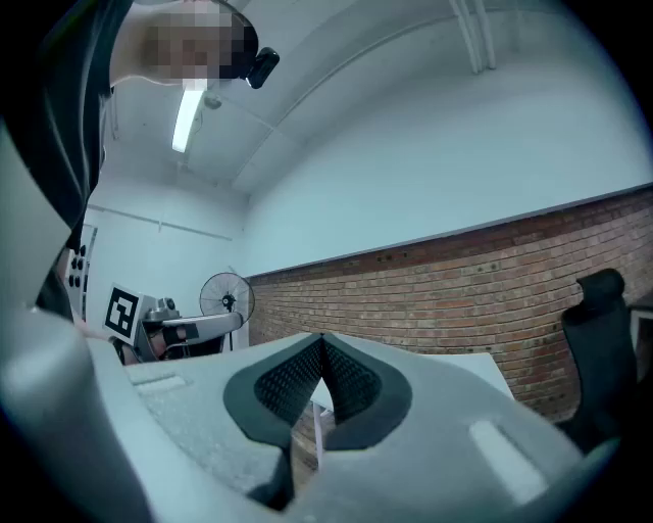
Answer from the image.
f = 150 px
Does the camera see point (330,179) at a greater distance than point (375,217)? (Y/N)

Y

Depth-wise, point (191,258) or point (365,203): which comes first?

point (365,203)

Is point (294,319) more in the foreground than point (432,161)? (Y/N)

N

What distance separates point (430,312) from the camera in cm? Number only.

83.8

What's the distance between point (432,161) and point (294,319) in cm? Number only.

192.6

